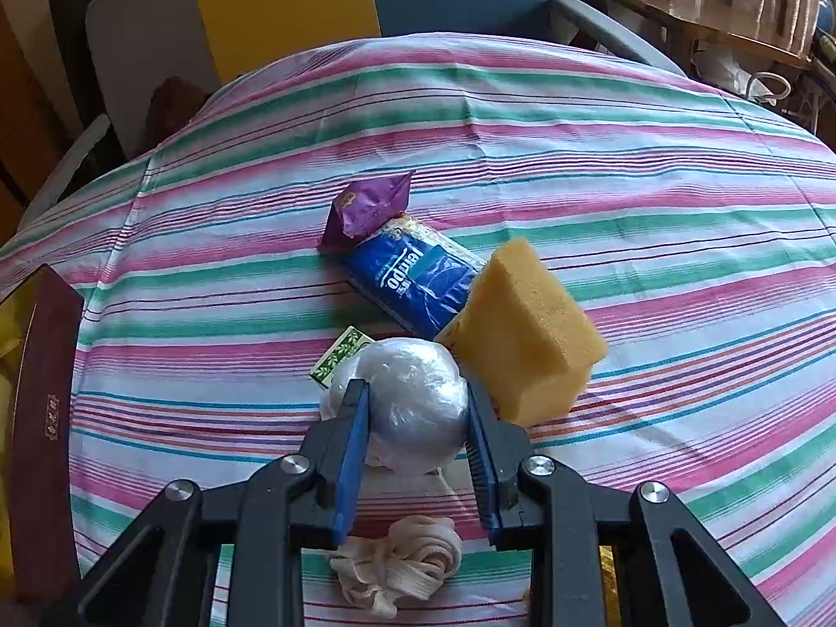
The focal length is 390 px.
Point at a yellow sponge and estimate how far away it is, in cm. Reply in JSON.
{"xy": [520, 332], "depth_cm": 13.3}
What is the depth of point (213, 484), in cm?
16.5
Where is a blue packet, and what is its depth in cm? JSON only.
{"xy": [418, 275], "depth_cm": 19.6}
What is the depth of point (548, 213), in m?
0.243
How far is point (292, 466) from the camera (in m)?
0.074
